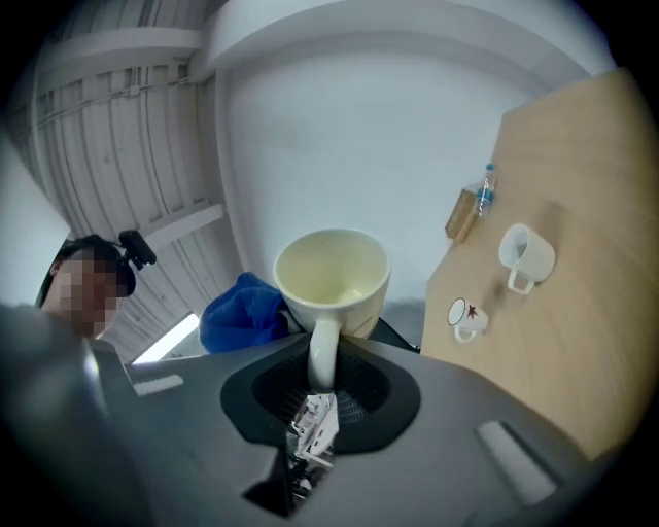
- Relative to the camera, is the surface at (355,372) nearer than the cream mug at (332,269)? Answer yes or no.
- Yes
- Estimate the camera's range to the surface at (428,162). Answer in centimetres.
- I'd say 58.7 centimetres.
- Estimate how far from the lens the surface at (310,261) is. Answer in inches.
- About 5.3 inches from the camera.
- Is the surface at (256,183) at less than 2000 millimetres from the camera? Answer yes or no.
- Yes
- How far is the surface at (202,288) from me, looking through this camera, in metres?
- About 1.731 metres.
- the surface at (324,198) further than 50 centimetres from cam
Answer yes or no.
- Yes
